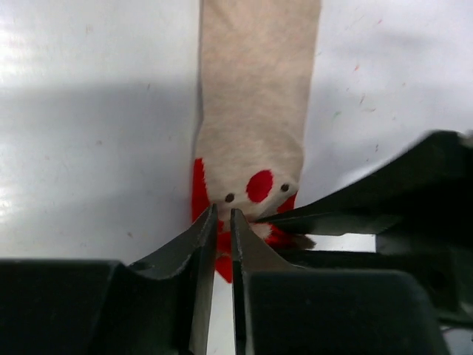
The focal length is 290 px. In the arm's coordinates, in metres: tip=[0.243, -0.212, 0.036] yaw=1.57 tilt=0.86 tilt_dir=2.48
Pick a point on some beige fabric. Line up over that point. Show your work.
Beige fabric: pixel (259, 44)
Going straight down, the gripper lands at: (200, 201)
Error right in the picture: about 0.039 m
Error up in the picture: about 0.089 m
Picture right, in the arm's axes = (cos(yaw), sin(yaw)) = (cos(1.57), sin(1.57)) = (0.001, 1.000)
Picture up, in the arm's axes = (-sin(yaw), cos(yaw)) = (-1.000, 0.001)
Move = error right * picture right + error up * picture up = 0.039 * (0.001, 1.000) + 0.089 * (-1.000, 0.001) = (-0.089, 0.039) m
New position = tip + move = (0.243, -0.212) + (-0.089, 0.039) = (0.154, -0.173) m
Length of the move = sqrt((-0.089)^2 + 0.039^2) = 0.097 m
Already lined up (within 0.02 m)? 0.097 >= 0.02, so no
